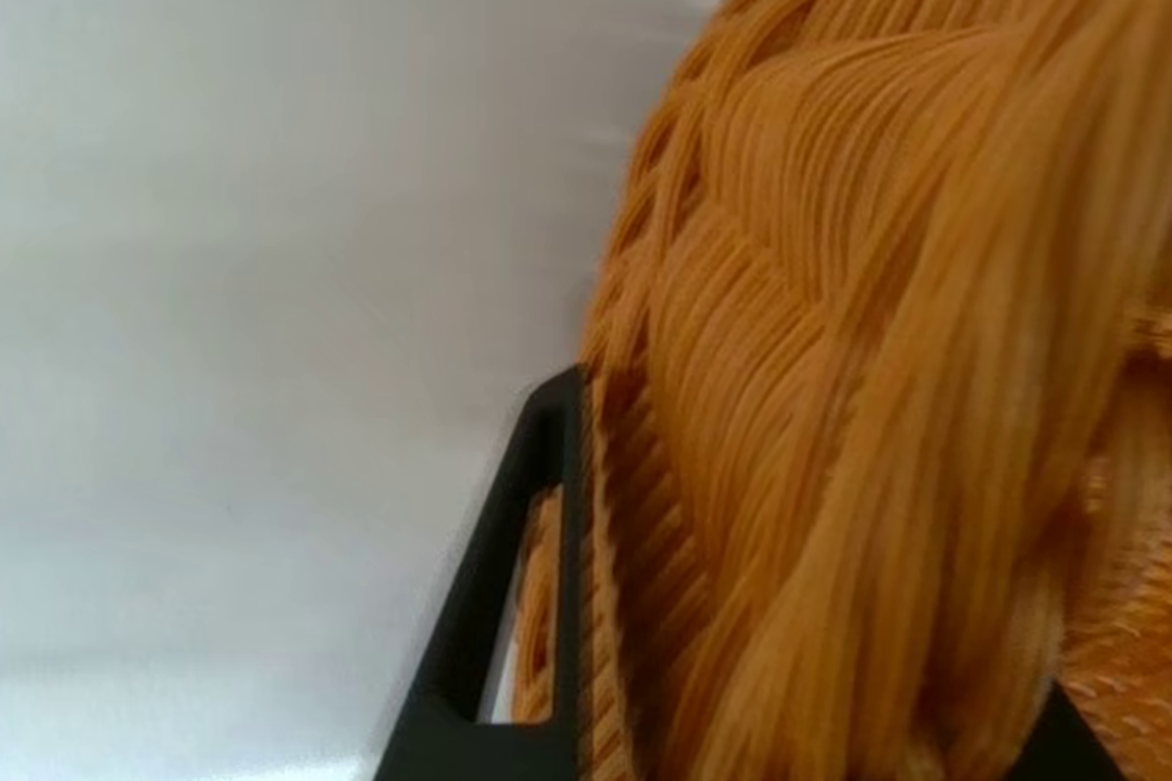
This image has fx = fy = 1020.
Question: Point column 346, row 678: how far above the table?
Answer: It's 0.0 centimetres up.

